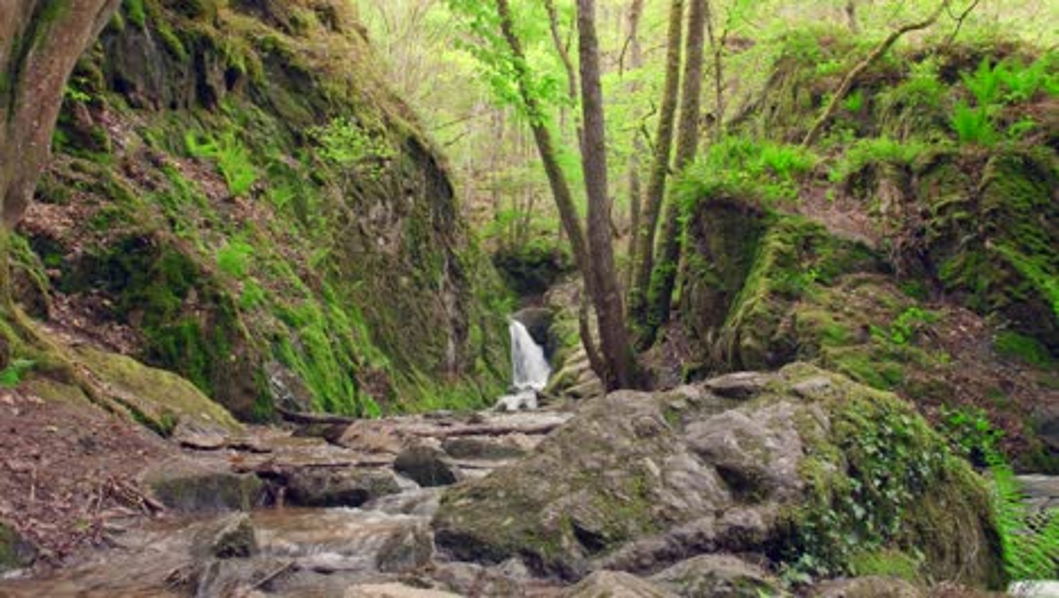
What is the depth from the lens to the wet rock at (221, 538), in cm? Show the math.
Edge pixels: (190, 547), (259, 543)
True size across the line of sight ≈ 35.9 cm
Size in the image = sqrt((259 - 190)^2 + (547 - 543)^2) = 69 px
Focal length ≈ 830 px
Depth = focal length * true size / size in the image = 830 * 35.9 / 69 = 431.8 cm
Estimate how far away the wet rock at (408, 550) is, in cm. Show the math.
Edge pixels: (378, 550), (434, 550)
True size across the line of sight ≈ 29.8 cm
Size in the image = 434 - 378 = 56 px
Depth = focal length * true size / size in the image = 830 * 29.8 / 56 = 441.7 cm
